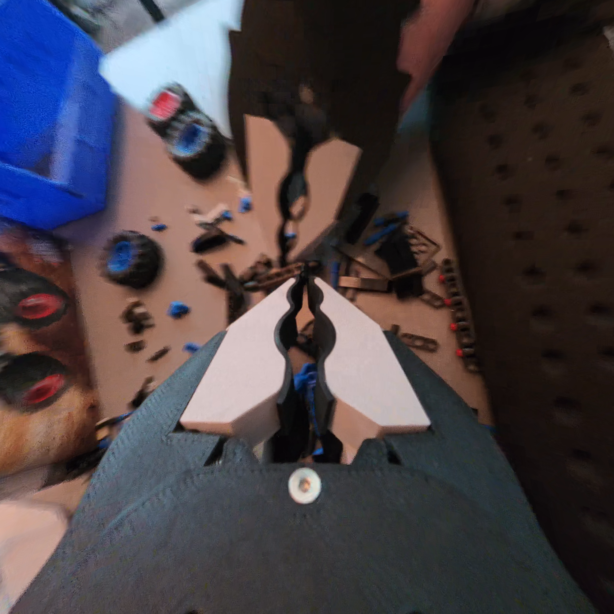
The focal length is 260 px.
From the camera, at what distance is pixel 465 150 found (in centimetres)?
16.4

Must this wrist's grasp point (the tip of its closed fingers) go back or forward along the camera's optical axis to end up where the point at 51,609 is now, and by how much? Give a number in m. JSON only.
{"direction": "back", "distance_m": 0.115}

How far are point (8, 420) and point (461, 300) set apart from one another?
0.330 metres

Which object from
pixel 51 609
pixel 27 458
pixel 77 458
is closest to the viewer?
pixel 51 609

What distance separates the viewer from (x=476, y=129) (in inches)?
6.39

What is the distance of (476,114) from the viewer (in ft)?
0.540

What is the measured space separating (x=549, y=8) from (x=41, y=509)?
1.837 ft

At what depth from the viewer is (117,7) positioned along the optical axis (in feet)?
6.234

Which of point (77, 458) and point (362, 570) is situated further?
point (77, 458)

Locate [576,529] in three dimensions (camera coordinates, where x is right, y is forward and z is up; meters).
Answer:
(0.118, 0.113, -0.097)

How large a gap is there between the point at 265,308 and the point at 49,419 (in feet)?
0.783

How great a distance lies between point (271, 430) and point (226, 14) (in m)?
0.449

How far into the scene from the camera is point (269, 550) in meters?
0.041

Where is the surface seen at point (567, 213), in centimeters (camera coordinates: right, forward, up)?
(13.9, 13.8, 5.0)

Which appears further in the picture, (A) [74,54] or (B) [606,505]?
(A) [74,54]

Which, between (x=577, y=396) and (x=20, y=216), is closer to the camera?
(x=577, y=396)

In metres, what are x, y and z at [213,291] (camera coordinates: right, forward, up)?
(-0.085, 0.233, 0.014)

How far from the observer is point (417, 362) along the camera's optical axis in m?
0.081

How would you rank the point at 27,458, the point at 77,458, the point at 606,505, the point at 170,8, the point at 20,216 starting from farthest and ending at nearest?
the point at 170,8
the point at 20,216
the point at 77,458
the point at 27,458
the point at 606,505

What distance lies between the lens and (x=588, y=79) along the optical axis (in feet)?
0.487

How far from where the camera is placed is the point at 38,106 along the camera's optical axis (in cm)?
36.1

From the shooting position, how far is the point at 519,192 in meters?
0.147

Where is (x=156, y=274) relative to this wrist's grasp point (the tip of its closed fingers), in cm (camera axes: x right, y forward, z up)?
(-15.0, 10.6, 1.7)

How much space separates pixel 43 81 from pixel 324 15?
0.453m

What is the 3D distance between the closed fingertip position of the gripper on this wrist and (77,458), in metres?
0.256

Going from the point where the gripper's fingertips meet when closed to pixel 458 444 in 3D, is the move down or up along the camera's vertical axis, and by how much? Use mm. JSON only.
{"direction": "down", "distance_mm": 47}

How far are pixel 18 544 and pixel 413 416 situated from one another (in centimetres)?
40.4
